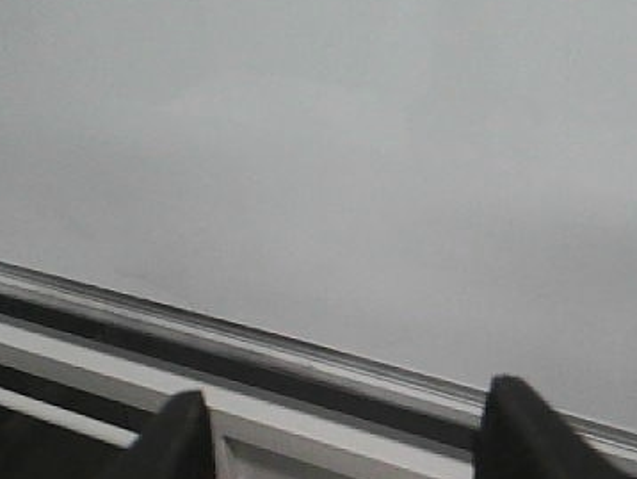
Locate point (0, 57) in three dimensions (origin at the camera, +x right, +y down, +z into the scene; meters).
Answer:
(-0.136, -0.078, 0.379)

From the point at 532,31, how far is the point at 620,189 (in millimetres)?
59

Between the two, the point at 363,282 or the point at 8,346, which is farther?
the point at 8,346

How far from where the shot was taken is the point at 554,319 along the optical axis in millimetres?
318

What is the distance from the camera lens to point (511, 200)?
0.984 feet

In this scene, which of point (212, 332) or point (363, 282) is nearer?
point (363, 282)

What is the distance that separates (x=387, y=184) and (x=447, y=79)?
5.0cm

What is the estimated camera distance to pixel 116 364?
1.519ft

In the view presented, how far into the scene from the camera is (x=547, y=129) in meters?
0.280

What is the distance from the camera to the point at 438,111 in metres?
0.295

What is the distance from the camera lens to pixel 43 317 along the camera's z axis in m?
0.467

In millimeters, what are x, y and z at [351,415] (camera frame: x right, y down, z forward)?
(15, 81, 406)

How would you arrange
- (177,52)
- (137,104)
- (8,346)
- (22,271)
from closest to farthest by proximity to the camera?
(177,52)
(137,104)
(22,271)
(8,346)

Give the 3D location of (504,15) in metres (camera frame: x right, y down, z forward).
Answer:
(0.058, -0.070, 0.267)

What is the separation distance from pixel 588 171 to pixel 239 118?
13.3 centimetres

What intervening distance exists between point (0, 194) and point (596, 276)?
28.4 centimetres

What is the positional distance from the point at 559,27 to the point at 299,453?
0.813 feet

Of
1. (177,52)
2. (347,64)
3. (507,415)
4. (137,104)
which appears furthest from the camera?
(137,104)

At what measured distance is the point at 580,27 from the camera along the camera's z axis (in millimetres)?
258

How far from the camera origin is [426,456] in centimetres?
39.8

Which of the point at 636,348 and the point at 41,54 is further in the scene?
the point at 41,54

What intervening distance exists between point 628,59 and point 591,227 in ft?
0.198

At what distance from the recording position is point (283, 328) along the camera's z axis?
0.390m
